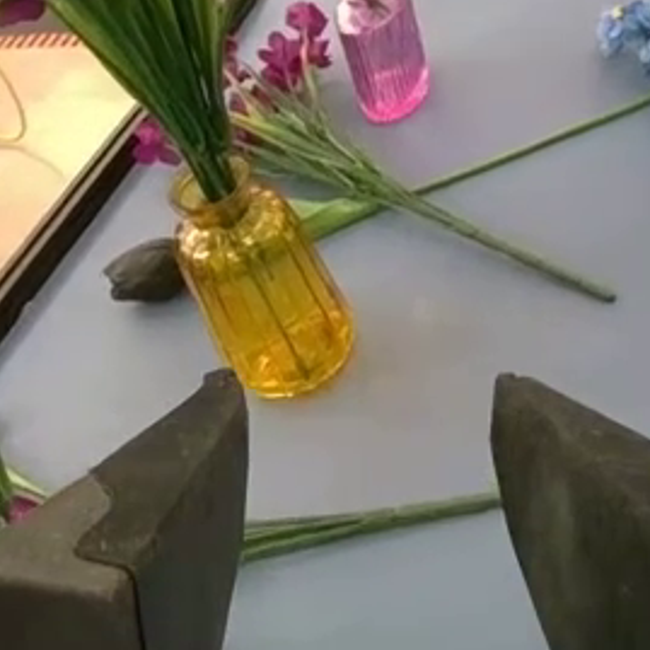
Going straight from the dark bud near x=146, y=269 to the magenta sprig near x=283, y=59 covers 18.7 cm.
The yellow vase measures 5.7 cm across.
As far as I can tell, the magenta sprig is 53.2 cm from the camera.
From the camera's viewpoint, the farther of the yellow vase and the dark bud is the dark bud.
